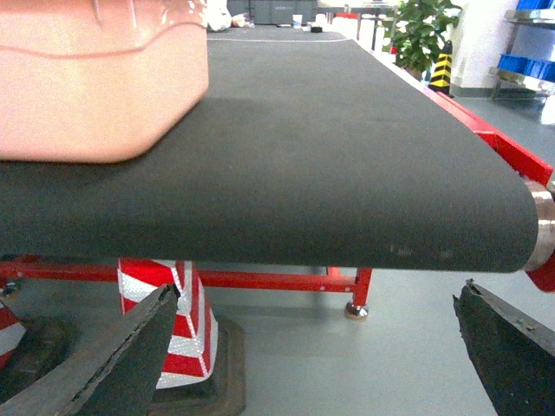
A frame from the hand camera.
Question: Let me know the depth of the spot at (281, 224). Use a full sentence.
Answer: The spot at (281, 224) is at a depth of 295 mm.

Question: The spot at (322, 135) is further than the spot at (226, 250) by how much? Use a full sentence.
Answer: Depth-wise, the spot at (322, 135) exceeds the spot at (226, 250) by 88 mm.

Question: Which would the camera see as farther away: the spot at (122, 45) or the spot at (341, 307)? Use a full sentence.
Answer: In terms of distance to the camera, between the spot at (122, 45) and the spot at (341, 307) the larger belongs to the spot at (341, 307).

Question: The spot at (68, 75): less than 200 mm from camera?
Answer: No.

Question: Find the real distance, not the image one, between the spot at (226, 250) and the spot at (44, 180). Use a full sentence.
Answer: The distance of the spot at (226, 250) from the spot at (44, 180) is about 173 mm.

Question: Can you measure the spot at (122, 45) to the spot at (68, 75)? Use a full sentence.
Answer: The 3D distance between the spot at (122, 45) and the spot at (68, 75) comes to 48 mm.

Question: For this image, determine the depth of the spot at (44, 180). Use a full sentence.
Answer: The spot at (44, 180) lies at roughly 307 mm from the camera.

